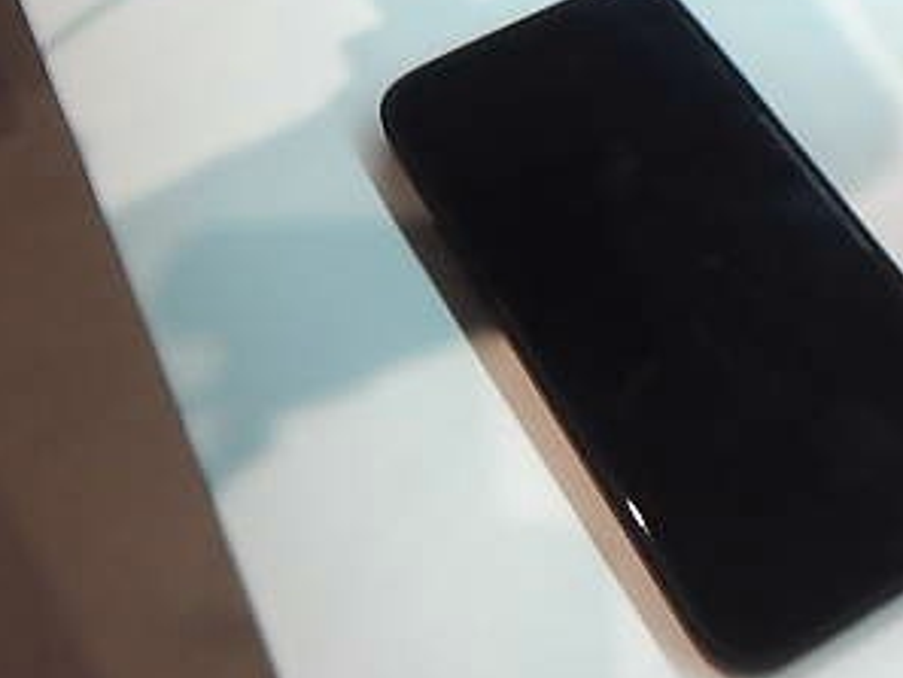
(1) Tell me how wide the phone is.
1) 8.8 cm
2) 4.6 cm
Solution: 1) 8.8 cm
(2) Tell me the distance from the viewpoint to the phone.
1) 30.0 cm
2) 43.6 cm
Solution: 1) 30.0 cm
